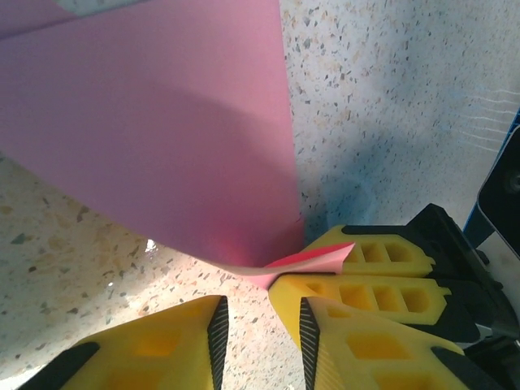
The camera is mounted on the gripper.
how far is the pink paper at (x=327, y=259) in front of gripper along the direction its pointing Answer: 1.0 inches
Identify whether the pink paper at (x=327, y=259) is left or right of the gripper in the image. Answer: right
